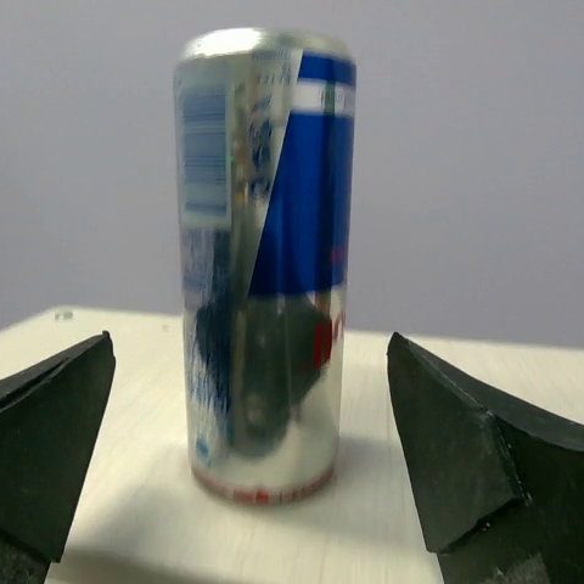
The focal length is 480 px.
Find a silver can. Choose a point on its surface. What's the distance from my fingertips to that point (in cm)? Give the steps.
Where the fingertips would meet: pixel (247, 349), depth ≈ 14.9 cm
Silver can: pixel (263, 96), depth ≈ 11.7 cm
Ahead = object depth - fingertip depth = 11.7 - 14.9 = -3.2 cm
Right of the fingertips ≈ 0.5 cm
Down from the fingertips ≈ -6.6 cm
Straight-line distance = √(ahead² + right² + down²) = √((-3.2)² + 0.5² + (-6.6)²) = 7.4 cm
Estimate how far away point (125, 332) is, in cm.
29.6
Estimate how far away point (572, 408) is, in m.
0.204
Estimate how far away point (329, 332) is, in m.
0.139
